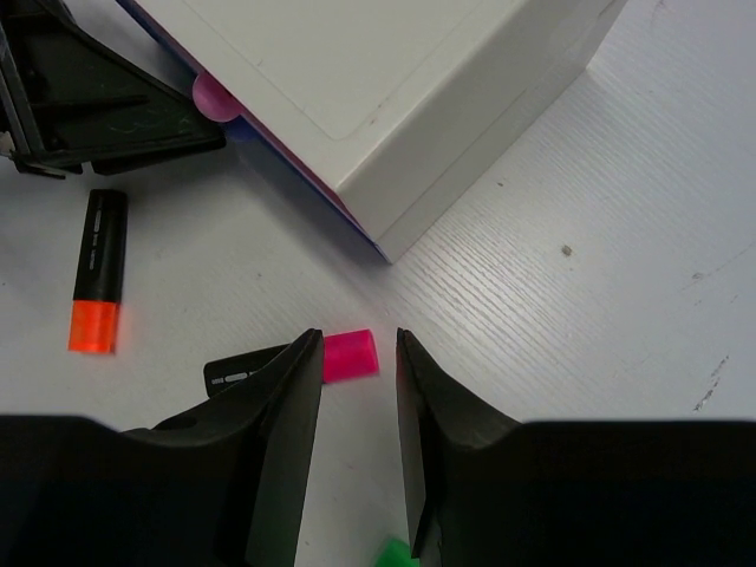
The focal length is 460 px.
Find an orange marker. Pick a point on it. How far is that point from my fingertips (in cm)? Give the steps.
Where the fingertips would meet: at (358, 342), depth ≈ 14.9 cm
Orange marker: at (98, 288), depth ≈ 28.7 cm
Forward = object depth − fingertip depth = 28.7 − 14.9 = 13.8 cm
Right of the fingertips ≈ -16.9 cm
Down from the fingertips ≈ -1.8 cm
Straight-line distance = √(forward² + right² + down²) = √(13.8² + (-16.9)² + (-1.8)²) = 21.9 cm
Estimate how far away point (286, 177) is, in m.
0.294
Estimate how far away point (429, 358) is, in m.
0.119
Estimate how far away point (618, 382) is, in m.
0.262
